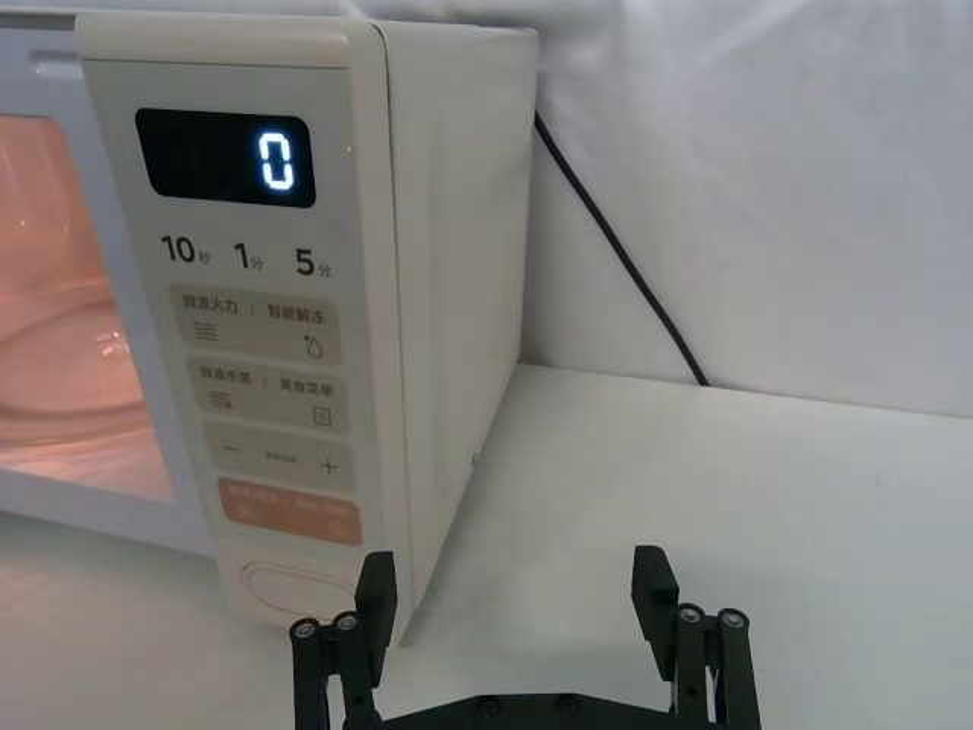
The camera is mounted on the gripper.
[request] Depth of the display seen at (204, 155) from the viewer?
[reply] 16.6 cm
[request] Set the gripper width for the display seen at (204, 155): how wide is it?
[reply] 2.4 cm
